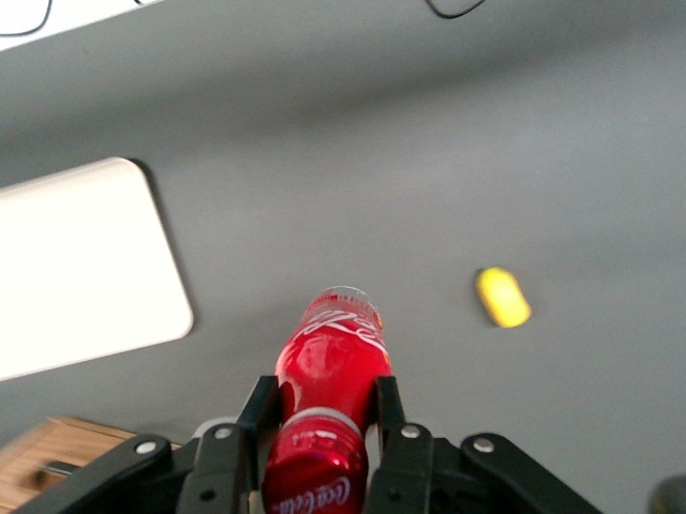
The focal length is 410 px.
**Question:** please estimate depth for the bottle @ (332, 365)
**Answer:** 13.6 cm

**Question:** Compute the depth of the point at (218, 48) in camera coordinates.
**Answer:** 52.6 cm

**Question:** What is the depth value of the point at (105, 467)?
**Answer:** 9.4 cm

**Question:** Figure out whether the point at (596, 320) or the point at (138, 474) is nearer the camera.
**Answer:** The point at (138, 474)

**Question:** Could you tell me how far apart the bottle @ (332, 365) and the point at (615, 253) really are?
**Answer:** 55.8 cm

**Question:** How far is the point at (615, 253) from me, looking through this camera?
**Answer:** 55.4 cm

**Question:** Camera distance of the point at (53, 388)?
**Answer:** 62.5 cm

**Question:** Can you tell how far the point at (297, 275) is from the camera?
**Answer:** 57.7 cm

